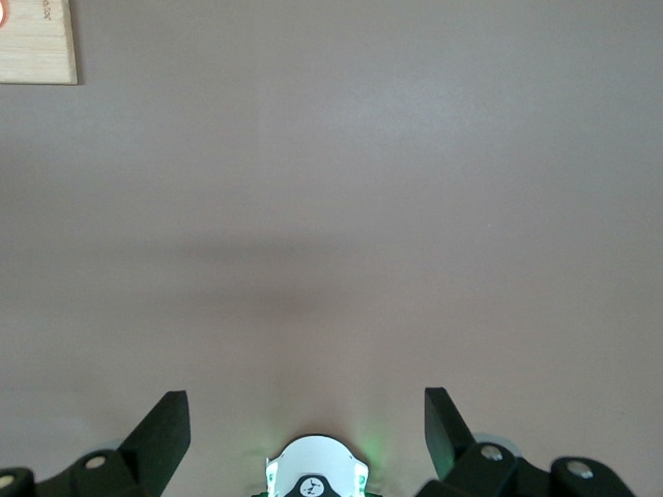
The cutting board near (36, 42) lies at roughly 0.60 m from the camera.
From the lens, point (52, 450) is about 0.76 m away.
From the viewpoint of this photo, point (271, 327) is 0.69 m away.
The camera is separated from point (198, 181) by 0.64 m.
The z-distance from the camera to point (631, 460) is 0.73 m.
